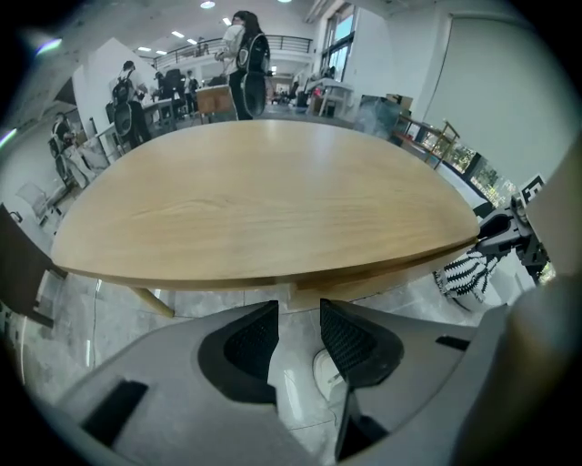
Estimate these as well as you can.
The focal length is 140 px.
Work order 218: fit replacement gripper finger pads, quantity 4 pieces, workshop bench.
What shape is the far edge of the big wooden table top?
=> The far edge of the table top is curved, like a wide arc.
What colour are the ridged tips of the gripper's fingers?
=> Black
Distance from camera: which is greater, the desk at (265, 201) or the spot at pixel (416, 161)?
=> The spot at pixel (416, 161)
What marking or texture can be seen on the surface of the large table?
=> The table's surface has a light wood grain.
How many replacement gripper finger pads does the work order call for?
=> 4 pieces
